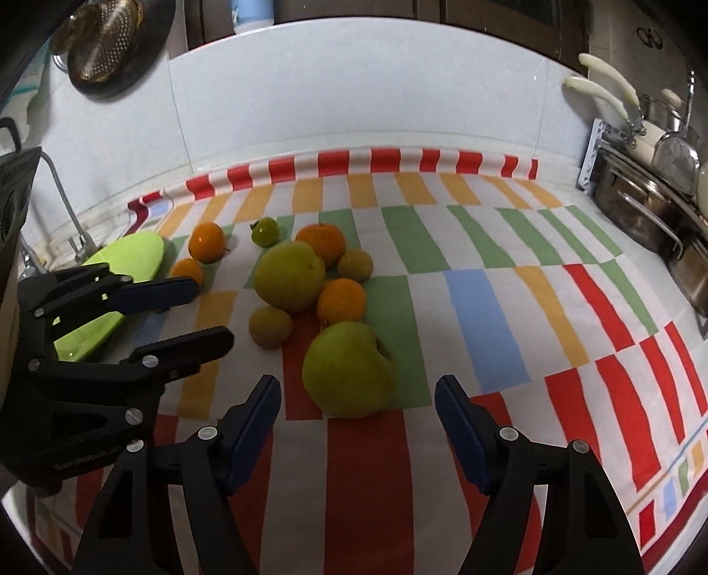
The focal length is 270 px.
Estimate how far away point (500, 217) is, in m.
0.28
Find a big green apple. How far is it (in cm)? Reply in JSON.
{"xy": [348, 369], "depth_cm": 11.6}
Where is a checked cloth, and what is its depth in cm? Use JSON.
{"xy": [465, 301], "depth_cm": 19.6}
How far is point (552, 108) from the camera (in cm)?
28.9
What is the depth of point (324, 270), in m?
0.18
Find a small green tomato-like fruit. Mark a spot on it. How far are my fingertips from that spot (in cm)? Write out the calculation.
Where the fingertips would meet: at (360, 379), depth: about 12.9 cm
Small green tomato-like fruit: at (266, 231), depth: about 24.0 cm
Ahead = object depth - fingertip depth = 24.0 - 12.9 = 11.1 cm
Right of the fingertips: about -8.7 cm
Down from the fingertips: about -10.5 cm
Total distance = sqrt(ahead^2 + right^2 + down^2) = sqrt(11.1^2 + (-8.7)^2 + (-10.5)^2) = 17.6 cm
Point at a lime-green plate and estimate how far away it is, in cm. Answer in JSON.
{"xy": [136, 256], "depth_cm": 24.9}
